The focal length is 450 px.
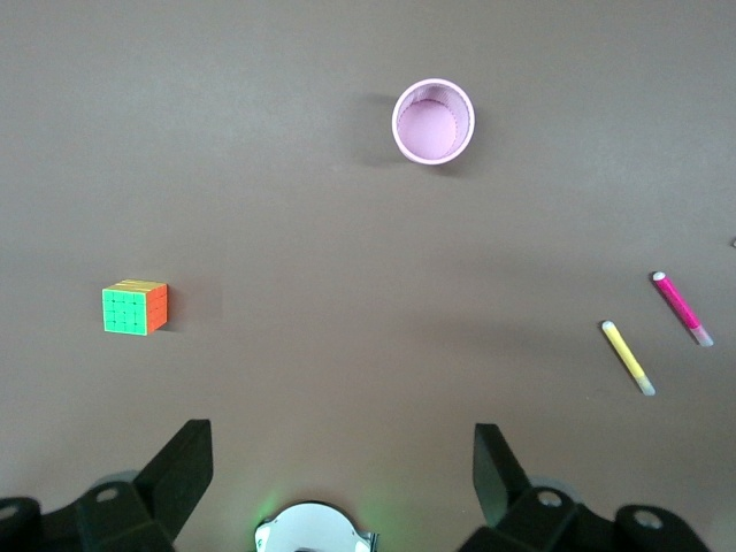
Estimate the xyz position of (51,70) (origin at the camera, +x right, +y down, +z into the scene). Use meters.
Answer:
(-0.424, -0.278, 0.585)

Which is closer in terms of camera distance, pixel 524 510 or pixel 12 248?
pixel 524 510

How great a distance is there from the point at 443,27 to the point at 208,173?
360 millimetres

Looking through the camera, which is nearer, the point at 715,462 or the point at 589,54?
the point at 589,54

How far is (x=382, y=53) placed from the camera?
56.3 centimetres

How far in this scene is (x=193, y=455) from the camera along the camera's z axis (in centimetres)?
13.6

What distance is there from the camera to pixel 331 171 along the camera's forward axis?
600 millimetres

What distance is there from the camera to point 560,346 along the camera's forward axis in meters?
0.64

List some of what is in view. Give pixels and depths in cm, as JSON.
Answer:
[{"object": "pink marker", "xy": [682, 308], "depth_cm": 61.2}, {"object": "pink cup", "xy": [431, 122], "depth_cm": 57.6}]

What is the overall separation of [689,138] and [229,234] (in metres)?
0.62

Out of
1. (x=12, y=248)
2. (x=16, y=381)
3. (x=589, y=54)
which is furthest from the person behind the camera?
(x=16, y=381)

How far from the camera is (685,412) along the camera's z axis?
2.148ft

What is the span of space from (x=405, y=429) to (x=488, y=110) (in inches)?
18.50

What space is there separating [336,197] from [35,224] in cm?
43.7

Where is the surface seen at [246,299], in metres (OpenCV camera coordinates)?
(-0.181, 0.027, 0.645)

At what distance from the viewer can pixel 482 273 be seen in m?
0.62

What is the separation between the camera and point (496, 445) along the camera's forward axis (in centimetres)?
13.2

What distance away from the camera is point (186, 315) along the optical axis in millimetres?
655
